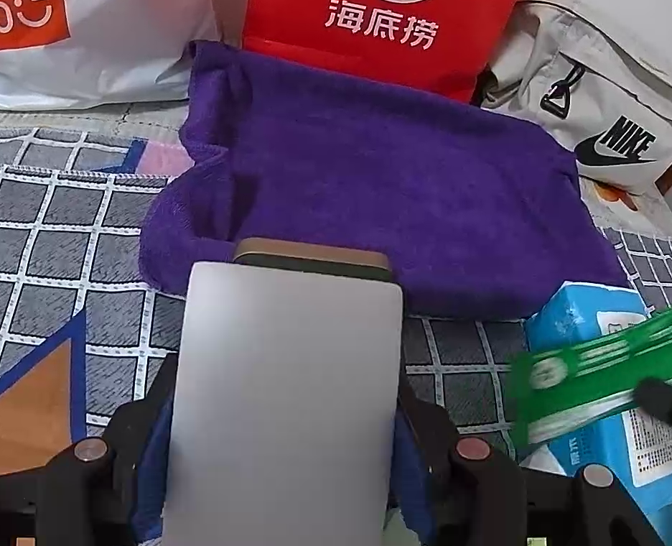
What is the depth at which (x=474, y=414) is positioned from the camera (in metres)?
0.253

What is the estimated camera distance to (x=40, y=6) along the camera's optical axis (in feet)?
0.637

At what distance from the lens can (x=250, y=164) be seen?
0.310 m

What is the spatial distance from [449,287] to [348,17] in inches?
9.16

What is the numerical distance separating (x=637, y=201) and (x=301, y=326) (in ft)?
1.951

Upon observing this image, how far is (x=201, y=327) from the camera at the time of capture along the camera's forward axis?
89 millimetres

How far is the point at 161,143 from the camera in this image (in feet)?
0.991

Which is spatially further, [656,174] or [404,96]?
[656,174]

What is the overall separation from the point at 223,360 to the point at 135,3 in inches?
10.15

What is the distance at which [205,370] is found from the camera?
0.285 feet

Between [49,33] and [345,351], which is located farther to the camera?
[49,33]

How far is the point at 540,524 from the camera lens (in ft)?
0.226

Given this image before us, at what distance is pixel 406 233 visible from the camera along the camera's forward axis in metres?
0.314

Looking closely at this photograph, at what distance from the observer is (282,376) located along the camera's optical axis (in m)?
0.088

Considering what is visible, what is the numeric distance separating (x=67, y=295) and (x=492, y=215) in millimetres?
323

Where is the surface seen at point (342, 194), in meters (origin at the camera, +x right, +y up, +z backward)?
(0.005, 0.057, -0.319)

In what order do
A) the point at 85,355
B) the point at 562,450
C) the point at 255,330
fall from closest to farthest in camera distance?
the point at 255,330, the point at 85,355, the point at 562,450

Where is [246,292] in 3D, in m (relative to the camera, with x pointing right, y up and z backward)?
(-0.019, -0.004, -0.092)

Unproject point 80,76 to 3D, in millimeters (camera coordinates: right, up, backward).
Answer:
(-181, 142, -257)

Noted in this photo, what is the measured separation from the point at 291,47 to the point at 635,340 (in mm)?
336

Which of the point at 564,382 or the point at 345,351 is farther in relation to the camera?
the point at 564,382

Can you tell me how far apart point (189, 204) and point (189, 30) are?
0.542ft

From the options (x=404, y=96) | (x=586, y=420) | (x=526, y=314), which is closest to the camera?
(x=586, y=420)
